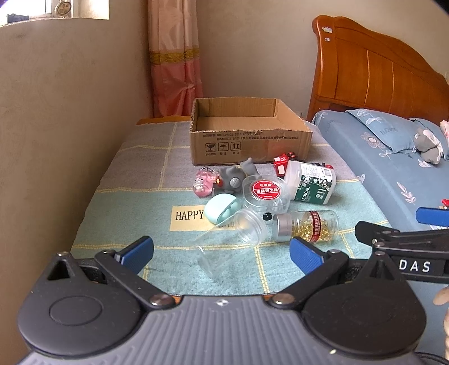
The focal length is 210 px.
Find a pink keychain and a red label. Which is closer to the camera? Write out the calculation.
Pink keychain: at (206, 176), depth ≈ 35.7 cm
Red label: at (264, 189), depth ≈ 31.8 cm
Comparison: 31.8 < 35.7
Answer: red label
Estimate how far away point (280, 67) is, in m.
1.093
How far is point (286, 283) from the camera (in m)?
0.237
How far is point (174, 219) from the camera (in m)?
0.320
